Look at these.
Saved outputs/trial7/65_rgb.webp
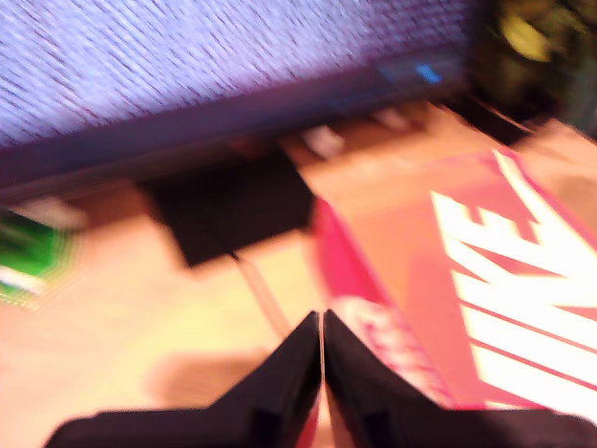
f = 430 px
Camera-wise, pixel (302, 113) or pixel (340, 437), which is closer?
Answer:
Pixel (340, 437).
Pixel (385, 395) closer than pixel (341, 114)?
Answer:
Yep.
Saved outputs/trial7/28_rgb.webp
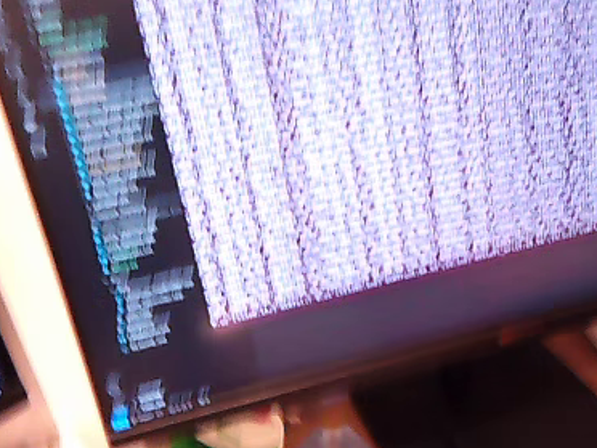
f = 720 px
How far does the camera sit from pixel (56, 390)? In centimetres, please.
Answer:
55.0 cm.
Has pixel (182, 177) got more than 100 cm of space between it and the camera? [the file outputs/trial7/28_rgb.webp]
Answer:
Nope.
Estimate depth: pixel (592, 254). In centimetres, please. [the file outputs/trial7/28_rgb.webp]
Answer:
48.3 cm.
